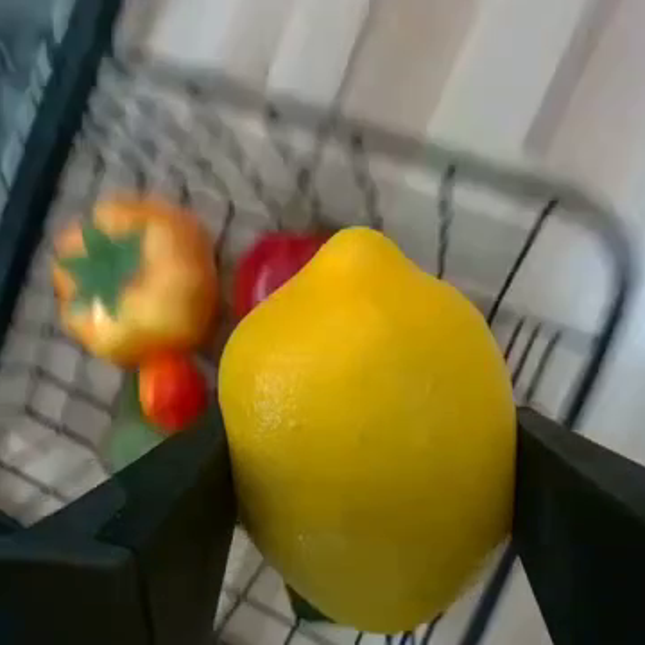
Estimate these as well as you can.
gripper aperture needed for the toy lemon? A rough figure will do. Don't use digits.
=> six centimetres
